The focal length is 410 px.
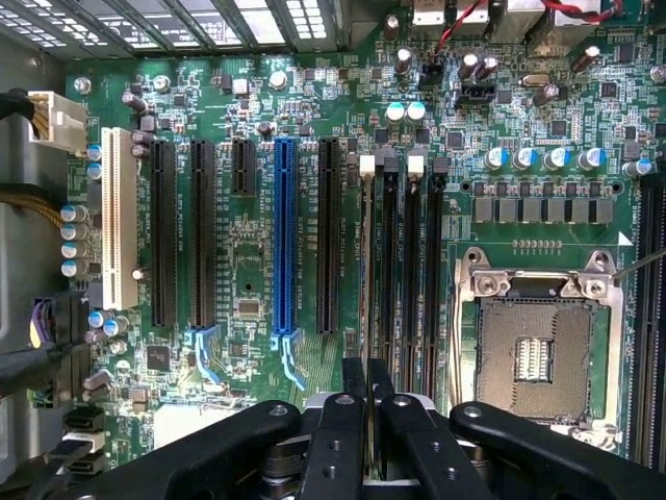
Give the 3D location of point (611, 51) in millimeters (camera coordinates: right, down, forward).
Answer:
(124, -91, 181)

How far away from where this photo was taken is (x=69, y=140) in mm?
194

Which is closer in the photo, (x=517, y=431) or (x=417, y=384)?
(x=517, y=431)

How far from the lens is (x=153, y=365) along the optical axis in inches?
8.21

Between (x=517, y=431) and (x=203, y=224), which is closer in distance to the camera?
(x=517, y=431)

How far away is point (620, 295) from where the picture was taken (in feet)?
0.601

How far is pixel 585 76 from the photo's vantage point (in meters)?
0.182

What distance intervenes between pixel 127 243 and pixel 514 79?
0.197 metres

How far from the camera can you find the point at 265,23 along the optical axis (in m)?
0.170

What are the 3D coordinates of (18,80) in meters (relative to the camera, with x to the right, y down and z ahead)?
(-0.147, -0.081, 0.190)

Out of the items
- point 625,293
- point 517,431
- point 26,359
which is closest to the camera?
point 517,431

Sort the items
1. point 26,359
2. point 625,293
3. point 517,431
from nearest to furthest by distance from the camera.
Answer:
point 517,431
point 26,359
point 625,293

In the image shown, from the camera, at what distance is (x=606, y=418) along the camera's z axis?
0.186 meters

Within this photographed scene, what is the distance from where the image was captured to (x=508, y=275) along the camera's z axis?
18.5 cm

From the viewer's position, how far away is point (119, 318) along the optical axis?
0.207 meters

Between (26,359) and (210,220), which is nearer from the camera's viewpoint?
(26,359)

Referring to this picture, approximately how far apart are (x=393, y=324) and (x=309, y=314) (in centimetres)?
4.1

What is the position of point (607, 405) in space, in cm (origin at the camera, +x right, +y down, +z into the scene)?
(12.6, 6.9, 18.6)

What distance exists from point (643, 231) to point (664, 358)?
0.190ft

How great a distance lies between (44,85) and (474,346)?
0.802 ft

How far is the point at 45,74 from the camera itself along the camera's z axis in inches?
7.91

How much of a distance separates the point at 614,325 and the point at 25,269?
0.904ft

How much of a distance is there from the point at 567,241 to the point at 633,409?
83 millimetres
